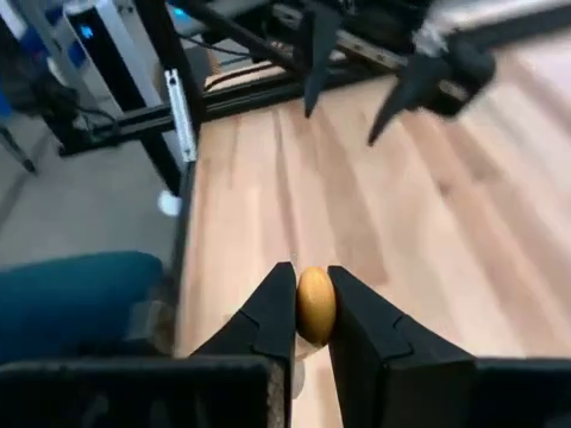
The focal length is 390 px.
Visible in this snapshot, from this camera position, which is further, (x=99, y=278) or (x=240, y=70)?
(x=240, y=70)

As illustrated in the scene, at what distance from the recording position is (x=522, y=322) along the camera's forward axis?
0.343 m

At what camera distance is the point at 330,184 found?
516 millimetres

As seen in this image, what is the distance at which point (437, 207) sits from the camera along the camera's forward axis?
0.453m

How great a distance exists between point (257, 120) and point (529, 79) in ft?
1.397

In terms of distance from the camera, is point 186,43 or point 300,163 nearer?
point 300,163

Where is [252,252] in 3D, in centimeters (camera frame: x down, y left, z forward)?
(4.7, 4.0, 46.3)

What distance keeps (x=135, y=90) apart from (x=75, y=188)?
1012mm

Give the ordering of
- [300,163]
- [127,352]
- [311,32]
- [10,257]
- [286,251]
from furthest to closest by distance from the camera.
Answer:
[10,257] > [300,163] > [286,251] > [127,352] > [311,32]

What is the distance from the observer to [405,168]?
1.672ft

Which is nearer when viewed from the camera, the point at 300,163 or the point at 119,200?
the point at 300,163

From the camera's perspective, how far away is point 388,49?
30.6 cm

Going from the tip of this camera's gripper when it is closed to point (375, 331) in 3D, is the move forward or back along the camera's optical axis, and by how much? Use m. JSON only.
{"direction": "back", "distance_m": 0.041}

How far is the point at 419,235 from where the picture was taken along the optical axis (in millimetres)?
430

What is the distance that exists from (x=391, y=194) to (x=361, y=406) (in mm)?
428

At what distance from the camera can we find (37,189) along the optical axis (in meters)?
2.231

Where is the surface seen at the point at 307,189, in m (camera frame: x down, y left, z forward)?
(-0.033, -0.029, 0.520)

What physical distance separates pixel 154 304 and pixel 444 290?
0.936 feet

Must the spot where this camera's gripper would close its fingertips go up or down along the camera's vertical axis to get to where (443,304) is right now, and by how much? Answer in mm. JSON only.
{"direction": "down", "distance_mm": 68}

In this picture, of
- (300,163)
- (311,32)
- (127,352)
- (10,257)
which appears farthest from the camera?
(10,257)

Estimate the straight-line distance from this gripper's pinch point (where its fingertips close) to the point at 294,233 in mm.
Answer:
362

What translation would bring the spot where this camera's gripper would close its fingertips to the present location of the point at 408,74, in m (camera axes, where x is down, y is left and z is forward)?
(-0.126, -0.087, 0.187)

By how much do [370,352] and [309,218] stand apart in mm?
416

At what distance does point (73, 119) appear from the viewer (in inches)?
26.88

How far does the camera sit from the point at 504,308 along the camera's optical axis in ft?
1.164

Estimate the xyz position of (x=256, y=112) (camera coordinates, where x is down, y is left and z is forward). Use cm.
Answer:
(-18.1, 5.2, 68.6)

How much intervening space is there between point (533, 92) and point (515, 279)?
1.093 feet
